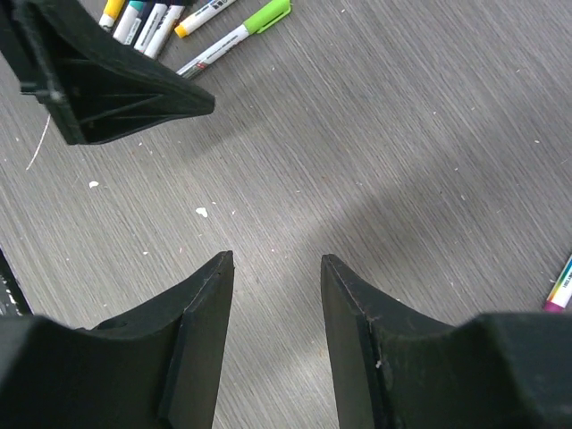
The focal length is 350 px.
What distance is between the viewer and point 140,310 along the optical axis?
8.5cm

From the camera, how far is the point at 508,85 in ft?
0.84

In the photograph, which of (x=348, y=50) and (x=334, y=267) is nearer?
(x=334, y=267)

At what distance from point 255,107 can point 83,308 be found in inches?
9.22

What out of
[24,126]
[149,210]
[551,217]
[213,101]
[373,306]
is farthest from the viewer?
[24,126]

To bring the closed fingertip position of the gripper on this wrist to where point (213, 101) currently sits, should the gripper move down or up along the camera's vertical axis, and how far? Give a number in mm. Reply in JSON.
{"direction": "up", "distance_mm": 91}

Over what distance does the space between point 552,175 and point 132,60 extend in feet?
0.93

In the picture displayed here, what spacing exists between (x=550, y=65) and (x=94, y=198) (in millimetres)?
378

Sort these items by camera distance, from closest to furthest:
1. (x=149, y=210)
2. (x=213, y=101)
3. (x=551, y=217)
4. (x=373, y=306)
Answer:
(x=373, y=306)
(x=213, y=101)
(x=551, y=217)
(x=149, y=210)

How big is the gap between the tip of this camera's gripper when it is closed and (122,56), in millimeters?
118

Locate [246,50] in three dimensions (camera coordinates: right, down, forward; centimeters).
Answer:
(-2.9, -14.0, 29.0)

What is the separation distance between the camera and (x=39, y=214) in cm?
32.3

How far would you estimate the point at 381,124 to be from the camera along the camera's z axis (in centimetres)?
27.0

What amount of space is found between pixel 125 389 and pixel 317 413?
25.9 cm

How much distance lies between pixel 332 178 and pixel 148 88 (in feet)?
0.48

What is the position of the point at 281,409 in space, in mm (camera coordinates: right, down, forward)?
(1, 154, 281)

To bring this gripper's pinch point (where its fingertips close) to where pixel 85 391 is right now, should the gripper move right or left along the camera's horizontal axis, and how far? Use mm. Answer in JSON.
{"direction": "left", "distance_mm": 23}

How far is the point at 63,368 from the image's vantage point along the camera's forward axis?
0.04m

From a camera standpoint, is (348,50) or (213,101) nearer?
(213,101)

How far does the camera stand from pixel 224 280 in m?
0.13

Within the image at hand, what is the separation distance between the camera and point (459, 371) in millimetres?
40

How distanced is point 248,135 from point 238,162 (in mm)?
24

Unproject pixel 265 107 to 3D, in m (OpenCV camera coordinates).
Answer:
(-0.013, -0.091, 0.287)

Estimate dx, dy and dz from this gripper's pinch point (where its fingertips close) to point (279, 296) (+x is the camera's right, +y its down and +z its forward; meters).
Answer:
(0.001, 0.045, 0.133)

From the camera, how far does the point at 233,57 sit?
0.957ft

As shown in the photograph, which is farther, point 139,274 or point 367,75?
point 139,274

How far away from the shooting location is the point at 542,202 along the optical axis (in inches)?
9.83
